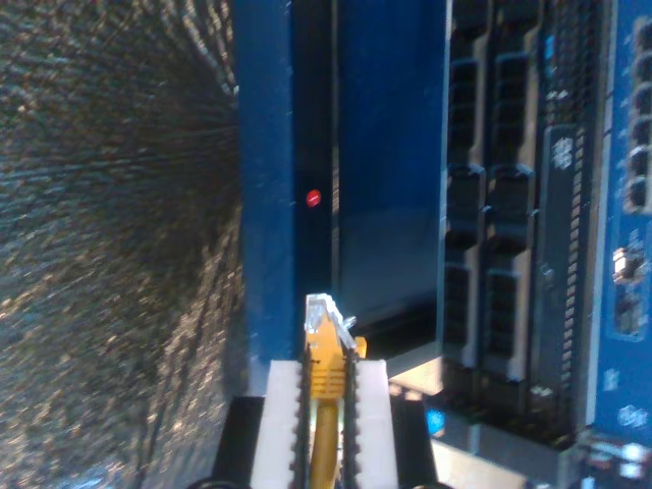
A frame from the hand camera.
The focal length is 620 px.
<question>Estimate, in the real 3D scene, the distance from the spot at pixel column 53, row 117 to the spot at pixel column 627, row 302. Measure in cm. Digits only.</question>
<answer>29.2</answer>
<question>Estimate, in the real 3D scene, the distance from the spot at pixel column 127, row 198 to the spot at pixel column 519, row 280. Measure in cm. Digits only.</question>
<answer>21.2</answer>
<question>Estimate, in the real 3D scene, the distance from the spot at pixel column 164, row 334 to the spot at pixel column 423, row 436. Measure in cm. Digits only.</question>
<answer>20.1</answer>
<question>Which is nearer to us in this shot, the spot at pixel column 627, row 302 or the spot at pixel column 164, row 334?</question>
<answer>spot at pixel column 627, row 302</answer>
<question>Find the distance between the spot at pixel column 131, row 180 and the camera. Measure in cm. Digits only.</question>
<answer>33.0</answer>
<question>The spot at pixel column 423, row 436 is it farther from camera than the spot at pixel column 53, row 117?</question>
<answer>no</answer>
